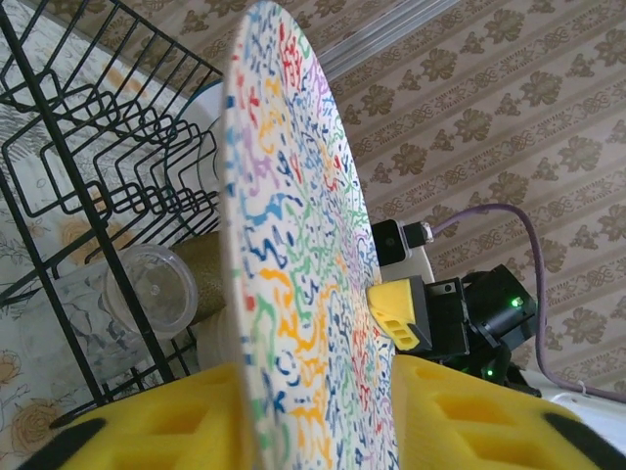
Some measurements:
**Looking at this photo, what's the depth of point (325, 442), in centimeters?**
11.1 cm

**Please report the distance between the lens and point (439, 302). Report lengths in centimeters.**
32.3 cm

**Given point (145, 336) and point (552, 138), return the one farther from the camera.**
Point (552, 138)

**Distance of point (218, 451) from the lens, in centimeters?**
6.2 cm

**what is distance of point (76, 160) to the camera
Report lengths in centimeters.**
34.8 cm

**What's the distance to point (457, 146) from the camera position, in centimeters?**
74.6 cm

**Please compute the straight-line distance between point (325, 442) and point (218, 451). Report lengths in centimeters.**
5.8 cm

